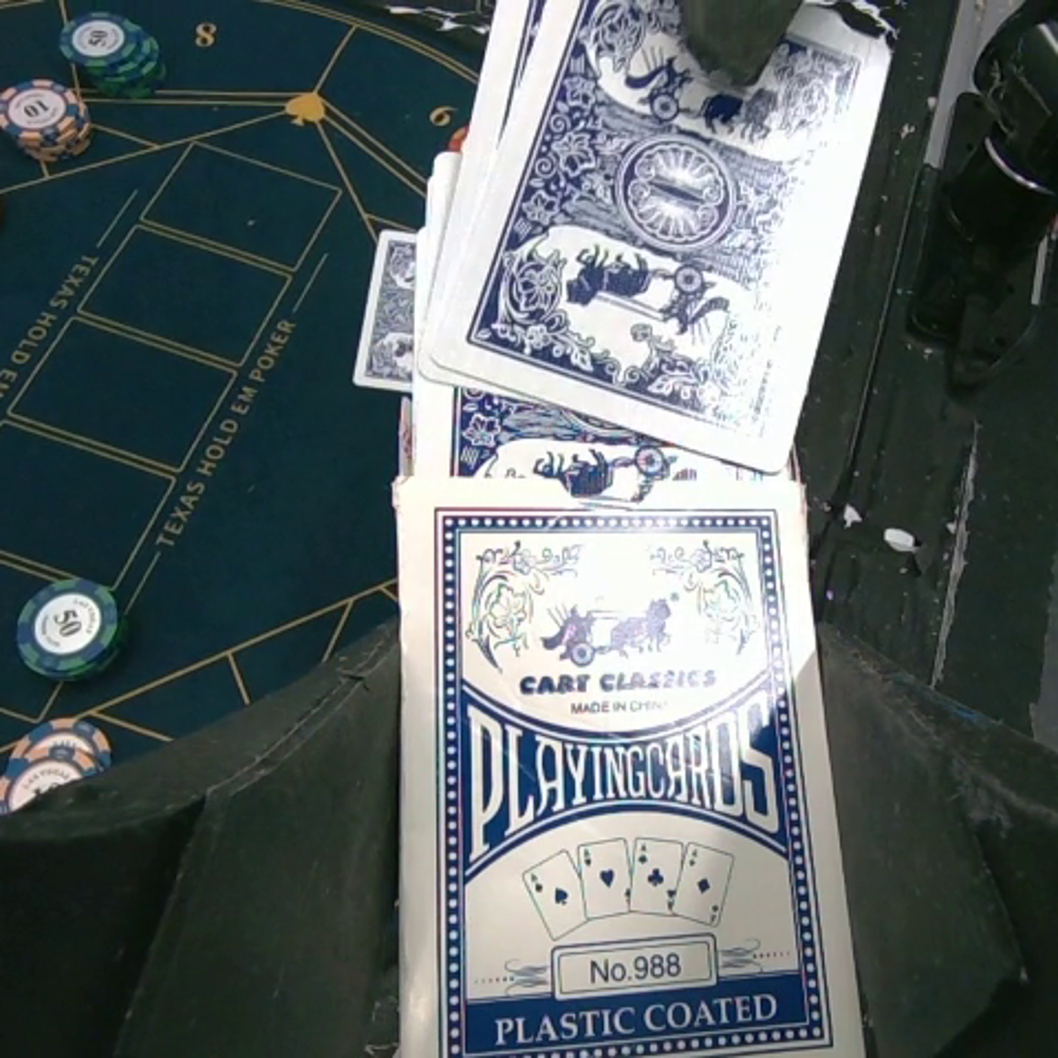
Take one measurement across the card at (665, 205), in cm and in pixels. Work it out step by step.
Real span ~ 6.1 cm
Opposite edges: (497, 159), (839, 253)
Span in pixels = sqrt((839 - 497)**2 + (253 - 159)**2) = 355 px
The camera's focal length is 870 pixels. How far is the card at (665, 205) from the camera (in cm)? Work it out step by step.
Distance = focal length * real span / span in pixels = 870 * 6.1 / 355 = 14.9 cm
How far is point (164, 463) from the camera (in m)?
0.41
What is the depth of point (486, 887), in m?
0.12
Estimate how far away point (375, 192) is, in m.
0.48
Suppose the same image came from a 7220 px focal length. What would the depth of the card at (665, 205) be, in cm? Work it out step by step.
Distance = focal length * real span / span in pixels = 7220 * 6.1 / 355 = 124.1 cm
